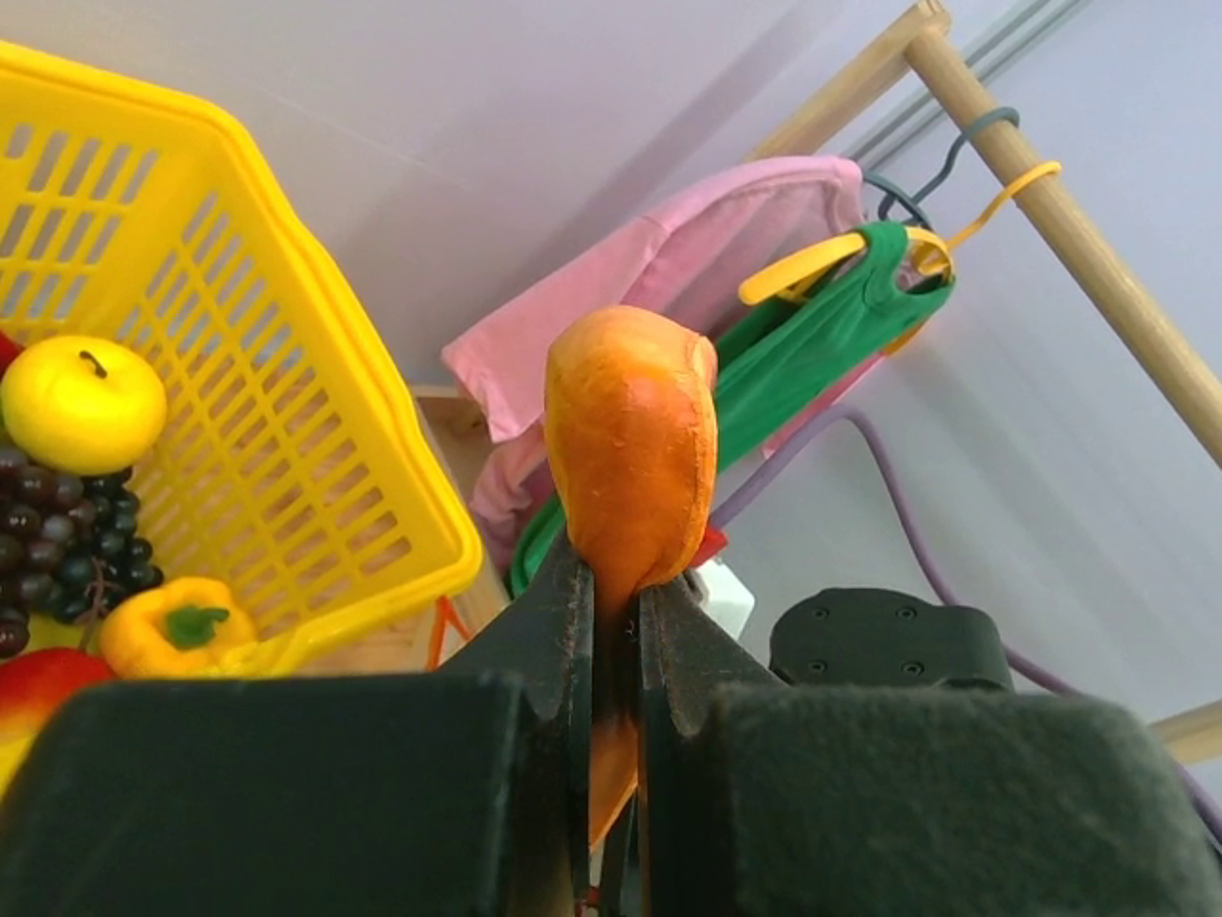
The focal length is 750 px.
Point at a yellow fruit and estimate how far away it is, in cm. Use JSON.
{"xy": [83, 400], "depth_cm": 41.3}
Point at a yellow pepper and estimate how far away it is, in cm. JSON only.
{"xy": [172, 631], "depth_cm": 41.2}
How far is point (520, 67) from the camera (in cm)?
54.6
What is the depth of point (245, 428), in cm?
44.4
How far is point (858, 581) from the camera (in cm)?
75.6
